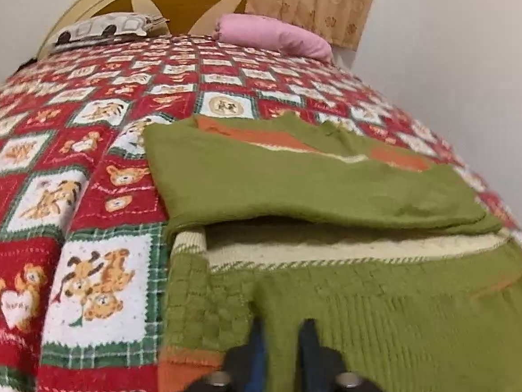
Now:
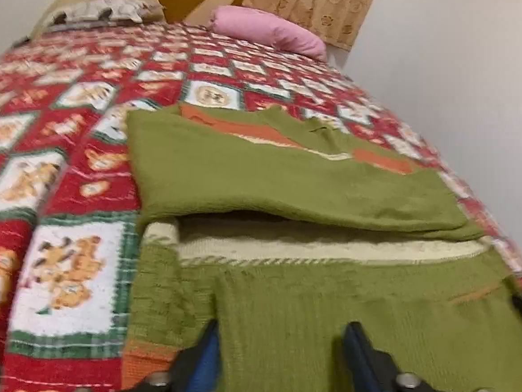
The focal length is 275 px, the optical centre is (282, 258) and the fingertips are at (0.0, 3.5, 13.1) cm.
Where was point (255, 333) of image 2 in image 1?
[289, 334]
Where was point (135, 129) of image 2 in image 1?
[153, 144]
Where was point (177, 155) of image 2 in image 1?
[198, 167]
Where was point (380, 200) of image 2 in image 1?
[399, 198]
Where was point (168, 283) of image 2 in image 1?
[201, 290]
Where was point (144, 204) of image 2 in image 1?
[170, 215]
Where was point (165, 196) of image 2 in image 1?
[190, 206]
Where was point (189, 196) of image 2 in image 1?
[214, 206]
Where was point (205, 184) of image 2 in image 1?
[228, 193]
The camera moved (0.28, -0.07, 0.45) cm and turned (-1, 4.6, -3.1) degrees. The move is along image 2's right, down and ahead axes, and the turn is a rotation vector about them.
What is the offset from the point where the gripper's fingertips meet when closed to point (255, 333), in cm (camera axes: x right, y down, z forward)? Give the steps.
Same point in image 1: (289, 334)
Lens distortion: small
With the camera's turn undone = (289, 334) rotated by (1, -4.6, 3.1) degrees = (263, 329)
Shift in x = 263 - 255 = 8 px, too small to triangulate
Estimated depth: about 11.7 cm
Right of the camera = (x - centre x) * depth / focal length = (255 - 282) * 11.7 / 275 = -1.1 cm
Down from the camera = (y - centre y) * depth / focal length = (333 - 258) * 11.7 / 275 = 3.2 cm
From the fingertips = (right, down, depth) - fingertips = (-1.1, 3.2, 11.7) - (0.0, 3.5, 13.1) = (-1.1, -0.3, -1.4) cm
Would the fingertips close on that exact spot? yes
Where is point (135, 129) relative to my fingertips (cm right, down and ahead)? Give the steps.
Same point in image 1: (153, 144)
Lens distortion: too large to triangulate
Estimated depth: about 18.9 cm
Right of the camera: about -12.4 cm
Down from the camera: about -10.8 cm
From the fingertips = (right, down, depth) - fingertips = (-12.4, -10.8, 18.9) - (0.0, 3.5, 13.1) = (-12.4, -14.3, 5.8) cm
Would the fingertips close on that exact spot? no
